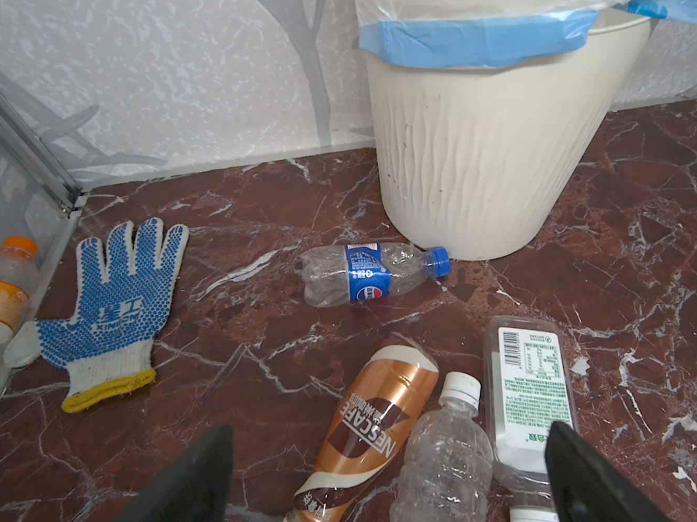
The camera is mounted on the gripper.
The orange bottle near (391, 390) lies roughly 7.2 in from the fingertips.
